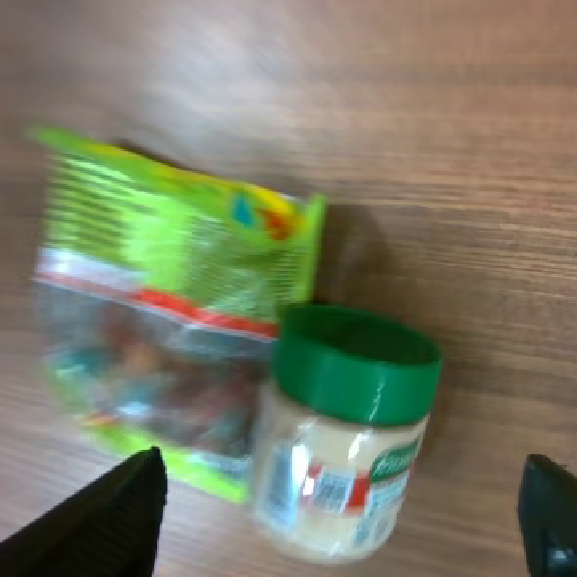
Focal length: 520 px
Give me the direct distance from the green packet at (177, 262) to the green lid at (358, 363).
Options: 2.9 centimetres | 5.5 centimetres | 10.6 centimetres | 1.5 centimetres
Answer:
10.6 centimetres
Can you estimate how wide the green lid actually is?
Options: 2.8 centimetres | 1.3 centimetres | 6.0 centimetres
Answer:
6.0 centimetres
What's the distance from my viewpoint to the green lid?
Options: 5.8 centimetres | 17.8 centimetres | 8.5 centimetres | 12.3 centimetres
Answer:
17.8 centimetres
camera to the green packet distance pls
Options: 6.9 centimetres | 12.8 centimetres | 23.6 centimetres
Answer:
23.6 centimetres
